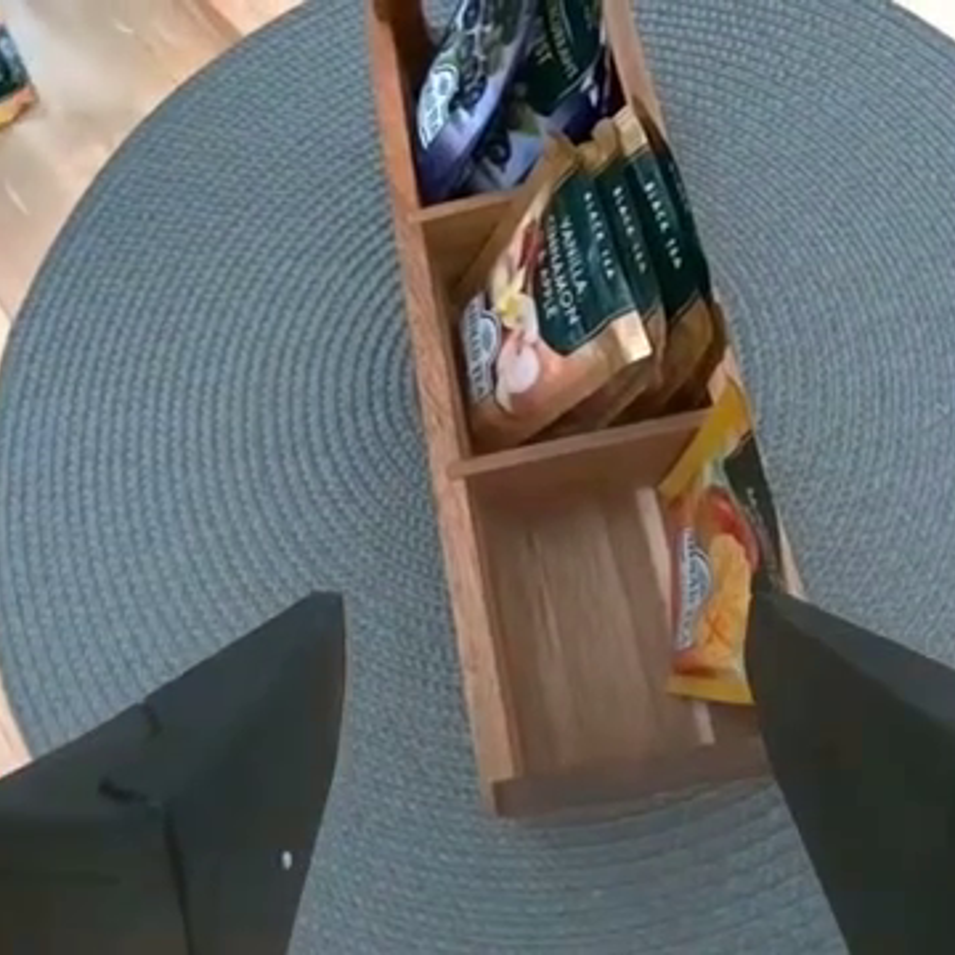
In the camera's view, should the gripper head right or left to get from the dark packet seen at x=484, y=41 to the orange tea packet seen at x=712, y=492? Format: JSON -> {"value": "right"}
Would turning the camera to the left make the orange tea packet seen at x=712, y=492 drift toward the edge of the frame? Format: JSON -> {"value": "yes"}
